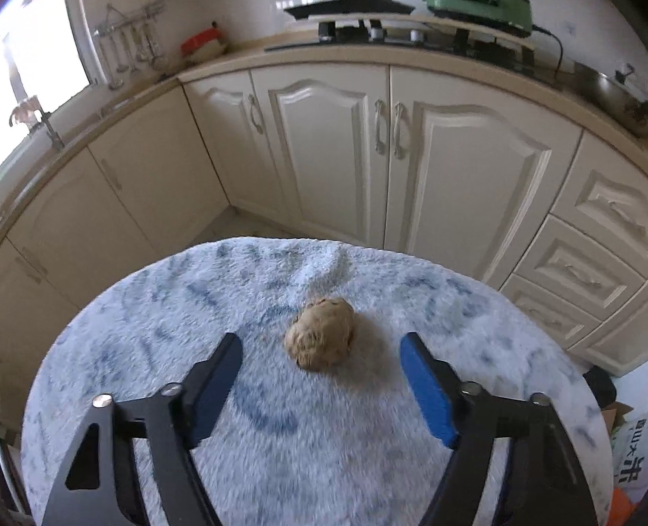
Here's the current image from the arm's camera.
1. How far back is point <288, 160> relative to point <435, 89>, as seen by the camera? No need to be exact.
Around 40cm
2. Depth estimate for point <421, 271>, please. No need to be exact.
Around 16cm
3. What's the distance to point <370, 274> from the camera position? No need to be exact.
Around 17cm
